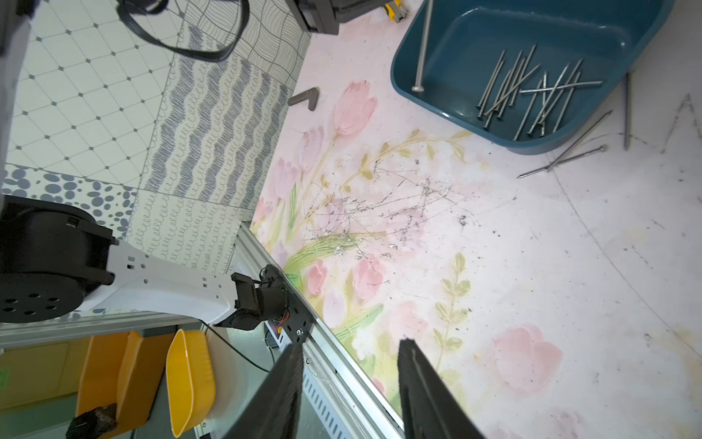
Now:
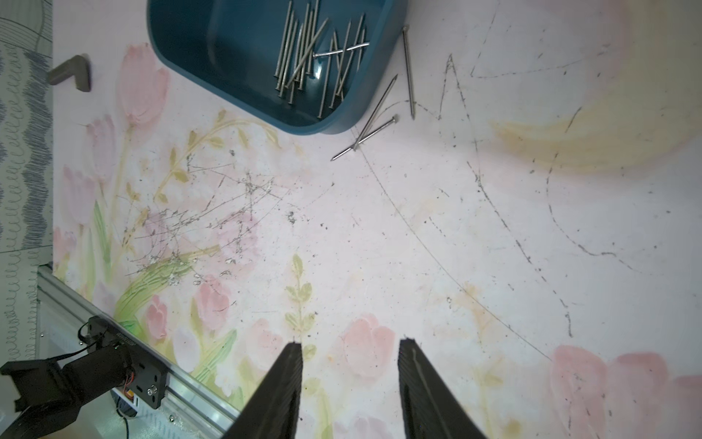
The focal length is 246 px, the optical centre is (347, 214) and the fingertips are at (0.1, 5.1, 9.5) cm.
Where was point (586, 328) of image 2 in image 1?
out of view
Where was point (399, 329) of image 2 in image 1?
[570, 351]
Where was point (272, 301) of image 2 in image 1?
[425, 289]
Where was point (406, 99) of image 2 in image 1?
[620, 132]
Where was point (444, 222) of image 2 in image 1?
[652, 254]
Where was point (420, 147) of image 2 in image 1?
[630, 177]
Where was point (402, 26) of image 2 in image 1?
[628, 69]
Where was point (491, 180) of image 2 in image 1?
out of view
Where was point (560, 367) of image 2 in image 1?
out of view
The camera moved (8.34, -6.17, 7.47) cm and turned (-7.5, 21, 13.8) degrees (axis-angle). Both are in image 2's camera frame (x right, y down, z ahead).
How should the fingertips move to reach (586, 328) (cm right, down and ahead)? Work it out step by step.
Match in image 1: out of view, so can't triangulate
Depth ≈ 19.0 cm
Right of the camera ≈ 18.5 cm
Down from the camera ≈ 8.2 cm
From the fingertips = (right, down, depth) - fingertips = (18.5, 8.2, 19.0) - (0.1, 5.1, 9.5) = (18.4, 3.1, 9.5) cm
Would the fingertips close on that exact spot? no
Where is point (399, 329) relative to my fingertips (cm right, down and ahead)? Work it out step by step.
Match in image 1: (570, 351)
Lens distortion: small
With the camera's turn undone = (570, 351) rotated by (7.5, -21, -13.8) degrees = (452, 255)
Disparity in y = 255 - 329 = -74 px
Pixels from centre = 255 - 214 = 41 px
Depth = (focal length * move down - pixels from centre * move ahead) / disparity = (246 * (-6.17) - 41 * 7.47) / (-74) = (-1517.82 - 306.27) / (-74) = -1824.09 / (-74) = 24.6 cm
Right of the camera ≈ 5.3 cm
Down from the camera ≈ 10.8 cm
From the fingertips = (right, down, depth) - fingertips = (5.3, 10.8, 24.6) - (0.1, 5.1, 9.5) = (5.2, 5.7, 15.1) cm
Would the fingertips close on that exact spot? no
